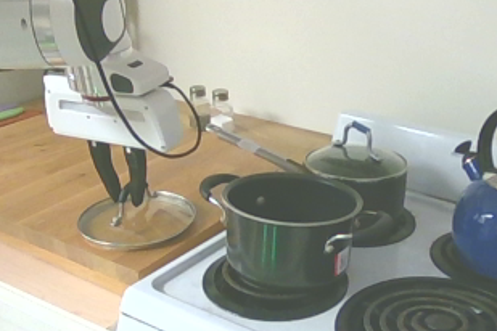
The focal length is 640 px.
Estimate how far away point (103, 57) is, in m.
0.701
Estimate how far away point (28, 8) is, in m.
0.652
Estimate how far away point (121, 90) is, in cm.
77.3
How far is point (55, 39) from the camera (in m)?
0.661
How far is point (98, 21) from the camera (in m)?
0.670
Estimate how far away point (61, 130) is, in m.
0.875
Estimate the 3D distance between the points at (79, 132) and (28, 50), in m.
0.199
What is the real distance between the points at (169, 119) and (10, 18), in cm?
21.4
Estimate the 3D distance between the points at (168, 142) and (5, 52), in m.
0.210
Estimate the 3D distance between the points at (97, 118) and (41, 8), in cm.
19.9
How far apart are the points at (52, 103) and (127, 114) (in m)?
0.126
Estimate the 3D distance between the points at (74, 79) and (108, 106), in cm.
5.4
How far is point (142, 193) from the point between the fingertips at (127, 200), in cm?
3.2
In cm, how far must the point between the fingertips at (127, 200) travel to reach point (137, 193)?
3.7
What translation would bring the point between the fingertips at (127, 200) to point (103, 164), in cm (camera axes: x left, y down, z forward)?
2.5, -4.7, -3.0
